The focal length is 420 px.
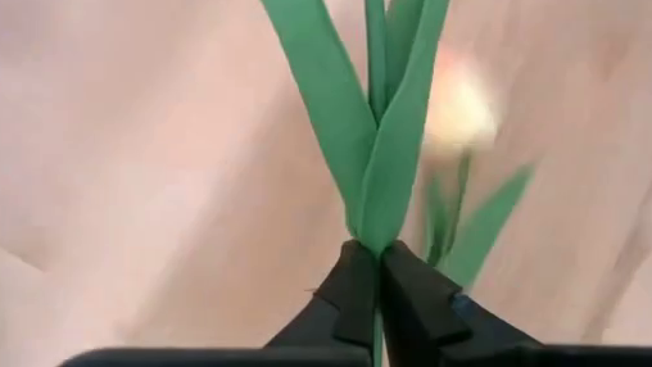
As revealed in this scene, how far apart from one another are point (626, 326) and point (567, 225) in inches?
2.25

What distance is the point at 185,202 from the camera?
6.87 inches

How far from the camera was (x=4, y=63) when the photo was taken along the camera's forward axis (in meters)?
0.171

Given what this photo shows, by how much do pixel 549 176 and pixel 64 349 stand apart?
224 mm

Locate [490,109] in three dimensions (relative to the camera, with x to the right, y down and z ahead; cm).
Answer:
(7.7, -3.5, 19.4)

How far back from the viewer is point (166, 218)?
17.3 cm

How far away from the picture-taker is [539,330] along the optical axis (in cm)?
18.8

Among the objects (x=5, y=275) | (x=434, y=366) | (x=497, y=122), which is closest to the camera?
(x=434, y=366)

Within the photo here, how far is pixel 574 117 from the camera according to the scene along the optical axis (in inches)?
7.83

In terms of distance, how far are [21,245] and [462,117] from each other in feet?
0.639

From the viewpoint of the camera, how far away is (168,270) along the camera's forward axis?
0.172 m

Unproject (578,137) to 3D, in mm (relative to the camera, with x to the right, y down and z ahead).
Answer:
(122, -22, 198)

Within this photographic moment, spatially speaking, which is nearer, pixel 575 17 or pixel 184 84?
pixel 184 84

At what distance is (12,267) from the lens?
6.48 inches

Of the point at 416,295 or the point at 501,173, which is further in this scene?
the point at 501,173

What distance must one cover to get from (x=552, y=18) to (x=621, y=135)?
6.7 cm

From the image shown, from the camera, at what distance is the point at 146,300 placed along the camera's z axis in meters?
0.170

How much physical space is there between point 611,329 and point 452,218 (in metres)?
0.095

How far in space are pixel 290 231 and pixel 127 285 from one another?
70 mm

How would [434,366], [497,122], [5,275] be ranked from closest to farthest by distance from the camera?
1. [434,366]
2. [5,275]
3. [497,122]

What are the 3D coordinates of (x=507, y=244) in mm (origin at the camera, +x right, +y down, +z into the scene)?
(84, 28, 190)

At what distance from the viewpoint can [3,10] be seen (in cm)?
17.2

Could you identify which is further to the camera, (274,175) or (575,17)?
(575,17)
